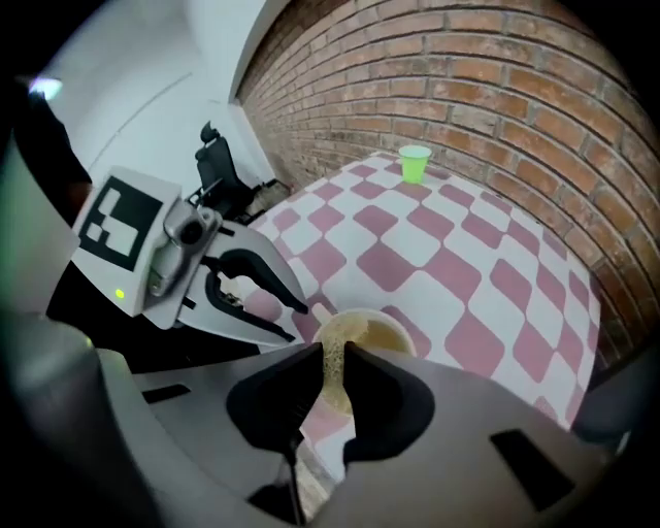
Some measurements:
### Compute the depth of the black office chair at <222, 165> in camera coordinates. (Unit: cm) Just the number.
110.5

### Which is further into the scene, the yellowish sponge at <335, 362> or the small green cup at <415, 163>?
small green cup

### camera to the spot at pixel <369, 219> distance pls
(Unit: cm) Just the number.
31.5

